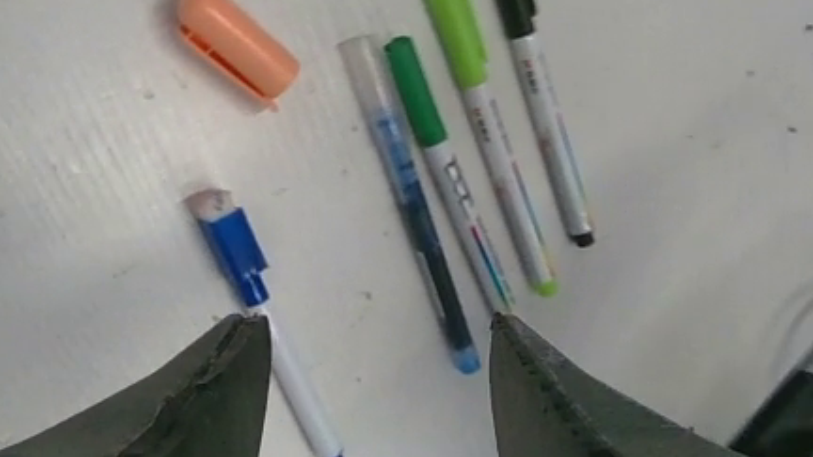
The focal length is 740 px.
- As seen in the frame, on which horizontal side of the fingertips is the orange cap seen at column 219, row 31?
= left
- Would the fingertips end up beyond the orange cap seen at column 219, row 31 if the gripper moved forward exactly 210 millimetres?
= Yes.
